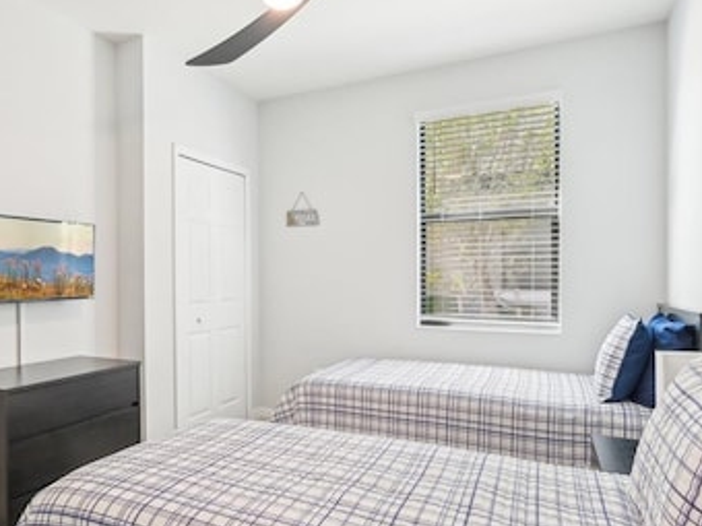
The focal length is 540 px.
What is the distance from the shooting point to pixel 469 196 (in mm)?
4095

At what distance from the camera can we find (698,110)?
9.53ft

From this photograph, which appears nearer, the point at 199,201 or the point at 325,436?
the point at 325,436

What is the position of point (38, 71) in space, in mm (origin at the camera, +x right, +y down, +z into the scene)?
(-1743, -1071, 2729)

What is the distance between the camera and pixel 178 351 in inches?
138

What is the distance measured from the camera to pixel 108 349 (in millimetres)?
3179

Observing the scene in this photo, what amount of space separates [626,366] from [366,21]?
91.1 inches

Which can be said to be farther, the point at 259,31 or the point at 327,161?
the point at 327,161

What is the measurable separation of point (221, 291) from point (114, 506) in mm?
2789

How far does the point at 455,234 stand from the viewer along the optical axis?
13.5ft

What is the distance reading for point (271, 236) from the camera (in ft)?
15.0

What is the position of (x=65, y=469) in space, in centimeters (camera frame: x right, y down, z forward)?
(-135, 98, 228)

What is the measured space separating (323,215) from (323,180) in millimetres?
284

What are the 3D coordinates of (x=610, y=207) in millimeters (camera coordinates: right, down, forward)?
(1556, -338, 3791)

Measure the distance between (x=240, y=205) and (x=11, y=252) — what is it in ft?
6.97

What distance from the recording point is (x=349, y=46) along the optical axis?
3636 mm

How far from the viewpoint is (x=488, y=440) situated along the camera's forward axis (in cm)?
283

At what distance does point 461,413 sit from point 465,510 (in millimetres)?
1513

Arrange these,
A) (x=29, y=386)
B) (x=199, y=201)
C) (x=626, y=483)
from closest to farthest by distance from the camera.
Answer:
(x=626, y=483), (x=29, y=386), (x=199, y=201)

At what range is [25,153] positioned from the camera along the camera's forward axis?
264 centimetres

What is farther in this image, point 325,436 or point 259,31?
point 259,31

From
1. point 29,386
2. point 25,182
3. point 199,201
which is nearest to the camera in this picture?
point 29,386

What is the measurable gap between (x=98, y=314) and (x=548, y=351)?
2.94 m
